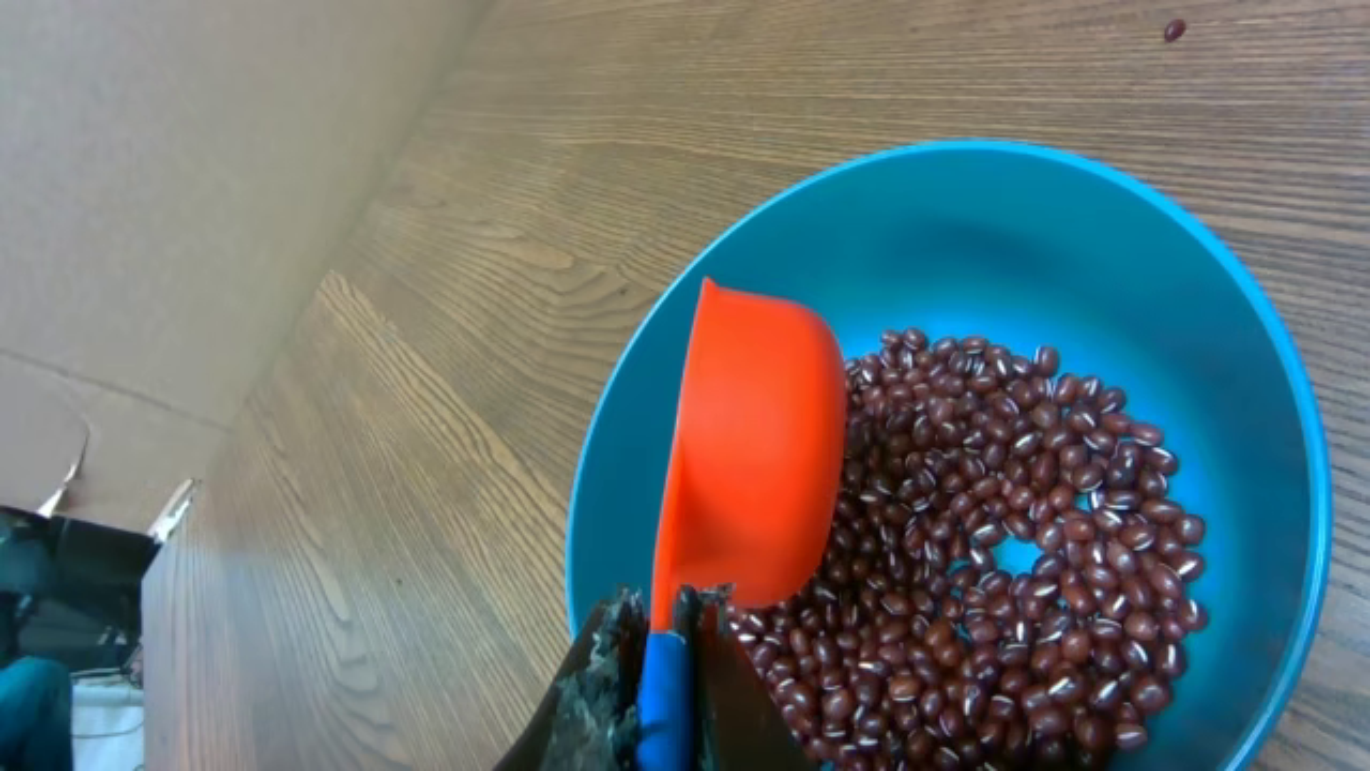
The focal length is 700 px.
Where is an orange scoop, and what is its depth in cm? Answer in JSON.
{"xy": [754, 470], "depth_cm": 11.3}
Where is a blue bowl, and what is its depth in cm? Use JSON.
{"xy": [996, 238], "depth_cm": 18.1}
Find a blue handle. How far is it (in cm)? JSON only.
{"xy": [668, 682], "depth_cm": 7.3}
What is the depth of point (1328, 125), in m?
0.211
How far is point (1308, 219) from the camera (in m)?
0.204
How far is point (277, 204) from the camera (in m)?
0.759
